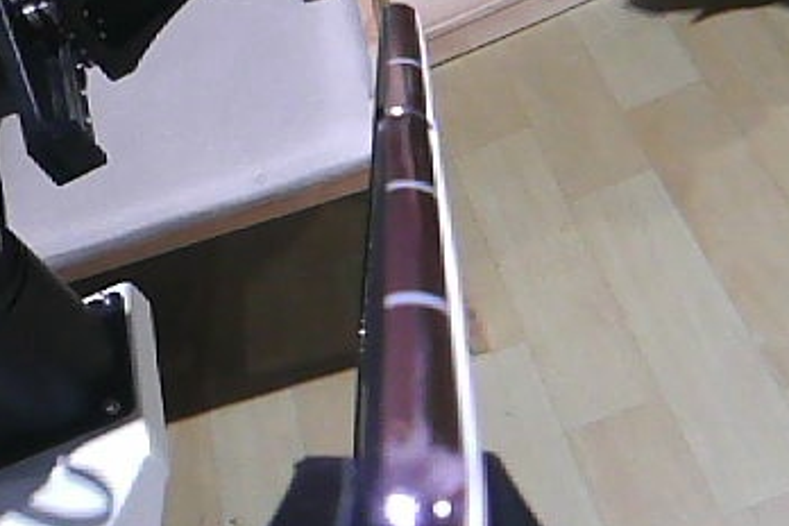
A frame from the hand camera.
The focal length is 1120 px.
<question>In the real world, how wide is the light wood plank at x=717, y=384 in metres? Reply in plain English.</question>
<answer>My estimate is 0.12 metres.</answer>
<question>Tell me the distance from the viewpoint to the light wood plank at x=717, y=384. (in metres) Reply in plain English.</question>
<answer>Depth: 1.31 metres.</answer>
